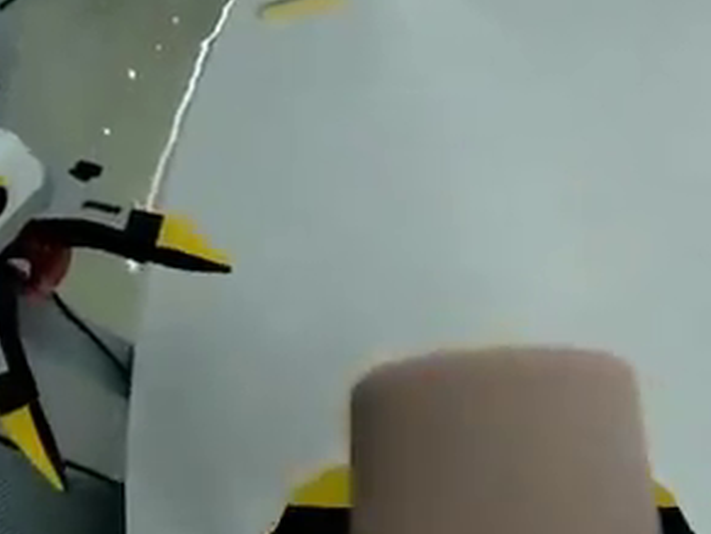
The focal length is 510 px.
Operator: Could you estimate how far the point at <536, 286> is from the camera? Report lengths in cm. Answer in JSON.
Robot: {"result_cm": 38.5}
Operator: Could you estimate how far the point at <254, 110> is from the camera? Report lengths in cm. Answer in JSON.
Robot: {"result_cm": 61.0}
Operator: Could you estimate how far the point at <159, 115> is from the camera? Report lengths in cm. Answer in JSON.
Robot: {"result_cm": 233.6}
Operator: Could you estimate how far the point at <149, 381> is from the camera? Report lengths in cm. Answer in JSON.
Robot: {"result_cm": 39.7}
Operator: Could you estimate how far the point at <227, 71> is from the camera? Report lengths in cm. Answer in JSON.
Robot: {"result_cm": 69.3}
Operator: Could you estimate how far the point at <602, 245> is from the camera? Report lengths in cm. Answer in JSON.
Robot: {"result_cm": 39.7}
